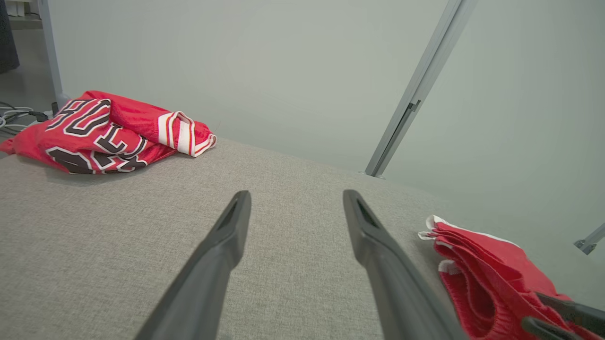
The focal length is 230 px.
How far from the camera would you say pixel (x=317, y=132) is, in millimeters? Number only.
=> 712
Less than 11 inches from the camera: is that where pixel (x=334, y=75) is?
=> no
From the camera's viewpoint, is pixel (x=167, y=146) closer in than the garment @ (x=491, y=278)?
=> no
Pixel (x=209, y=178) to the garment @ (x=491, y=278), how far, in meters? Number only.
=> 0.316
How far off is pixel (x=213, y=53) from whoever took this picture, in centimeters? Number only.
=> 60.6
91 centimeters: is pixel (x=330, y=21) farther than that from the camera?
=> no
